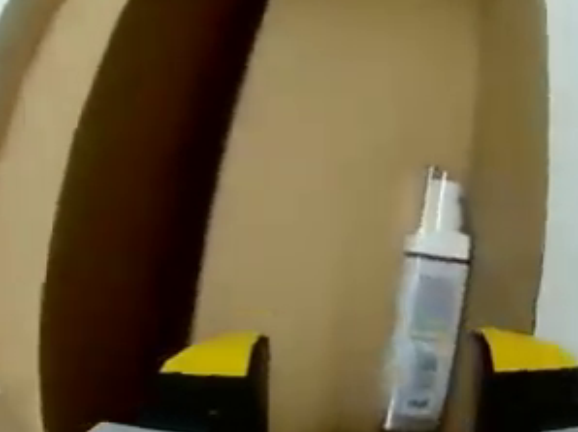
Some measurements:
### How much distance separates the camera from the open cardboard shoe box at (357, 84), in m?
0.205 m, roughly.

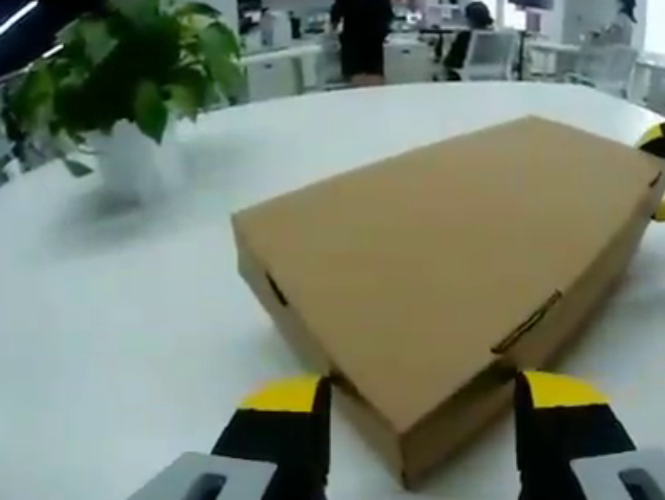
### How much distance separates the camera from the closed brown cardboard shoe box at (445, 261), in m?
0.129 m, roughly.

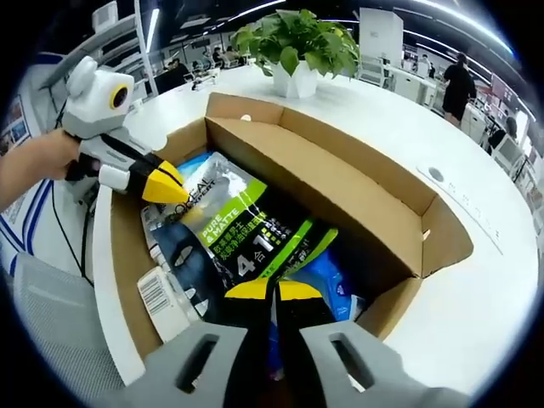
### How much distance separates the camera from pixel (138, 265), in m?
0.124 m, roughly.

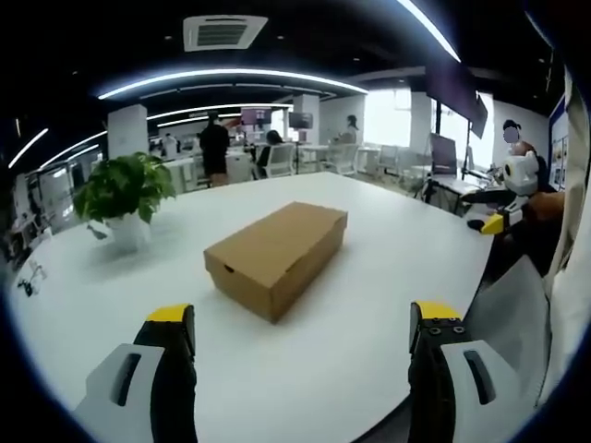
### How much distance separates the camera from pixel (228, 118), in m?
5.509 m, roughly.

